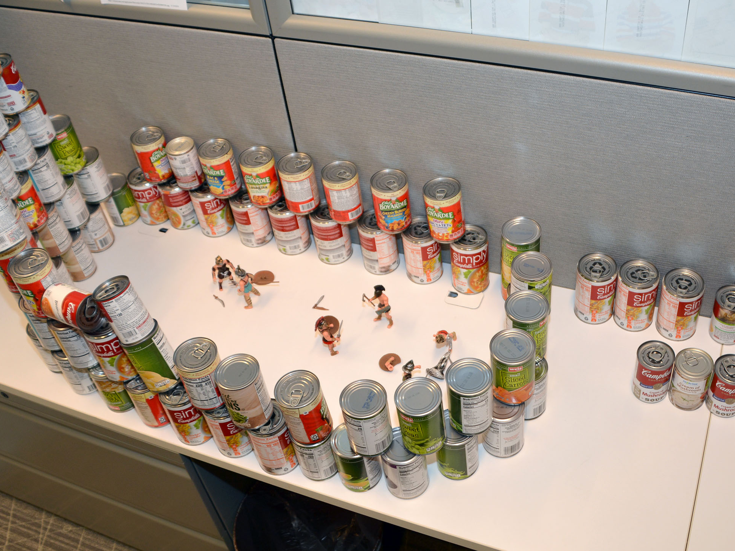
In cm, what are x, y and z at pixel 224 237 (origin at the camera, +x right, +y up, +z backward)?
(-39, 10, -198)

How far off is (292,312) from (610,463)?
0.80m

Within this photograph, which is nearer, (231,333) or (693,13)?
(693,13)

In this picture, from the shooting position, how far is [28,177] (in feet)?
5.52

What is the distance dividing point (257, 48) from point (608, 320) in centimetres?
100

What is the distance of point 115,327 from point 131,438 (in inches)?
16.2

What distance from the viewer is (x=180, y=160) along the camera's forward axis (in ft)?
6.00

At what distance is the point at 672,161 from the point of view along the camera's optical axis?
4.53 feet

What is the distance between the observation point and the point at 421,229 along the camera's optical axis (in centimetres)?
173

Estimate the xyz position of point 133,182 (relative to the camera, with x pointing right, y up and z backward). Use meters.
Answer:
(-0.64, 0.26, -1.98)

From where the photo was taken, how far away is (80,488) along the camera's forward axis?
6.59 ft

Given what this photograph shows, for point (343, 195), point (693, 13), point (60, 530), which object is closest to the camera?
point (693, 13)

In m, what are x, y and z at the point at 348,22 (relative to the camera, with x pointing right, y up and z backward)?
(-0.04, 0.52, -1.47)

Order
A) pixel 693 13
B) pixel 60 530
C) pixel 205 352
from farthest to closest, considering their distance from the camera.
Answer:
pixel 60 530, pixel 205 352, pixel 693 13

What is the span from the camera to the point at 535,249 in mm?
1566

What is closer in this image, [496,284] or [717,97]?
[717,97]

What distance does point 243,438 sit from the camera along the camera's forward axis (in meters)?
1.48

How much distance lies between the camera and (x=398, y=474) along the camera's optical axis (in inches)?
52.8

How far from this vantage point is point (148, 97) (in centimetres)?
185

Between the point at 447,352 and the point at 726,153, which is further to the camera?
the point at 447,352

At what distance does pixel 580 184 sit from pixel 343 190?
527mm

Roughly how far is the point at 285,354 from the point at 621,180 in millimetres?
824

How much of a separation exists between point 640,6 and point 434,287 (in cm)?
79
